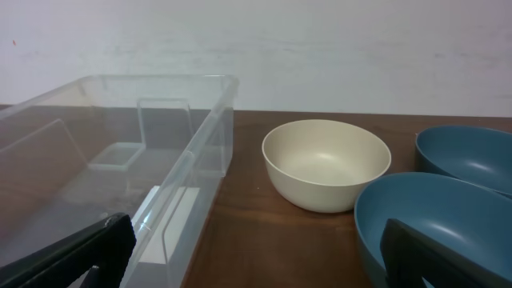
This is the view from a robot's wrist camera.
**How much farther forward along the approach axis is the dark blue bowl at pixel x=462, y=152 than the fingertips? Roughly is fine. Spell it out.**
Twenty-nine centimetres

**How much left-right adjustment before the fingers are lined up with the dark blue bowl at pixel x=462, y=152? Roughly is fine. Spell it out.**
Right thirty-two centimetres

